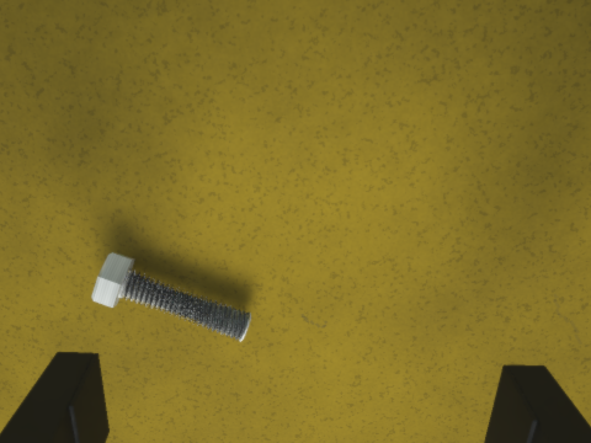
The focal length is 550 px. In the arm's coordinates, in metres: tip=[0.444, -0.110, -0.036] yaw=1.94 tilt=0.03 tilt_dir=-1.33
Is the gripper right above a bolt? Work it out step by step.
Bolt: at (139, 289)
Going straight down, the gripper lands at: (299, 301)
Error right in the picture: about -0.039 m
Error up in the picture: about 0.007 m
Picture right, in the arm's axes = (cos(yaw), sin(yaw)) = (cos(1.94), sin(1.94)) = (-0.361, 0.933)
Picture up, in the arm's axes = (-sin(yaw), cos(yaw)) = (-0.933, -0.361)
Move = error right * picture right + error up * picture up = -0.039 * (-0.361, 0.933) + 0.007 * (-0.933, -0.361) = (0.008, -0.039) m
Goal = tip + move = (0.444, -0.110) + (0.008, -0.039) = (0.452, -0.149) m
Length of the move = sqrt(0.008^2 + (-0.039)^2) = 0.040 m
Lined up (within 0.02 m)? 0.040 >= 0.02, so no
